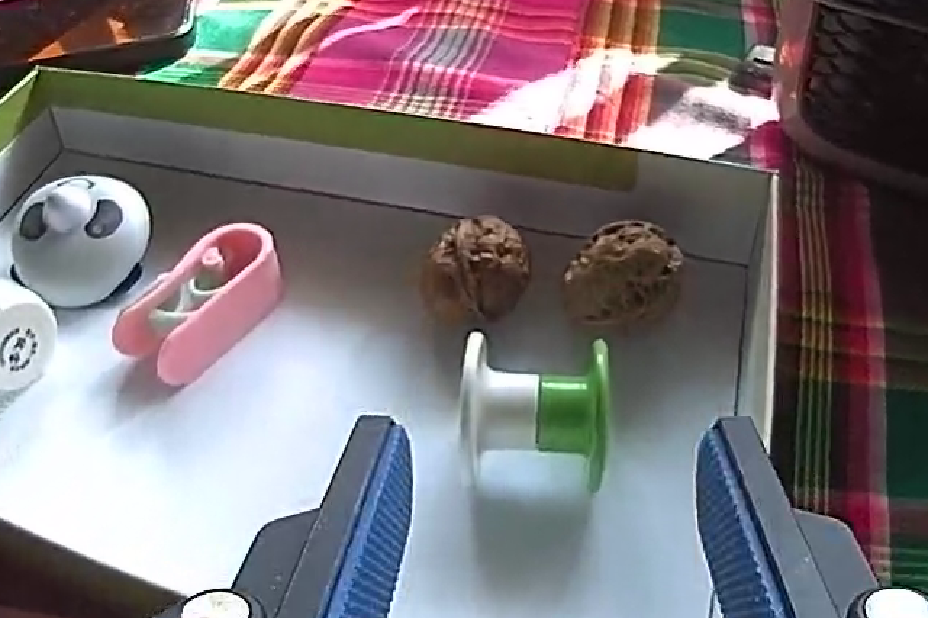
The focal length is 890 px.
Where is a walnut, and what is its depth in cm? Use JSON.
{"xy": [621, 282], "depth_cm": 21.4}
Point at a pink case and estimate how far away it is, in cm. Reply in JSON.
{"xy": [250, 256], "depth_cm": 23.3}
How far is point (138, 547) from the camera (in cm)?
17.8
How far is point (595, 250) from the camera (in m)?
0.218
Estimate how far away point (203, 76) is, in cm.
32.3
